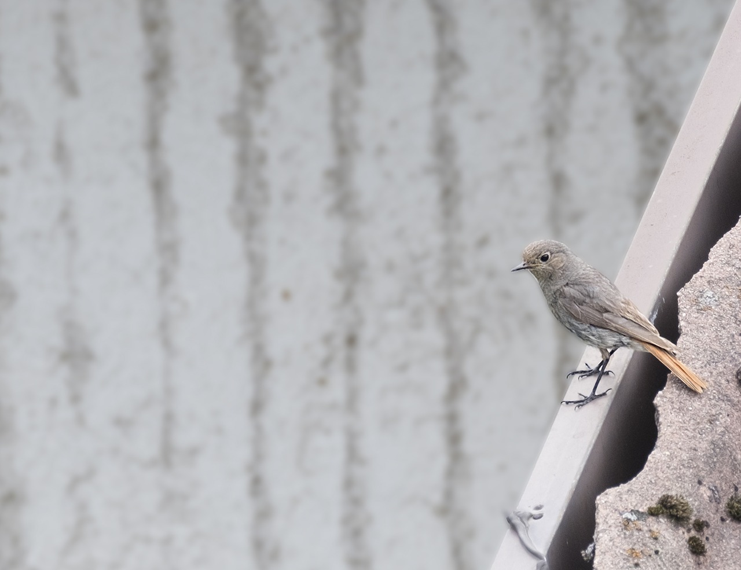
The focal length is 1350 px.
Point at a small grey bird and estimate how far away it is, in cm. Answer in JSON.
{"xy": [597, 312], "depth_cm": 77.5}
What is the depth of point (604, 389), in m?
0.769
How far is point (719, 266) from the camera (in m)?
0.769
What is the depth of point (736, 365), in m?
0.743
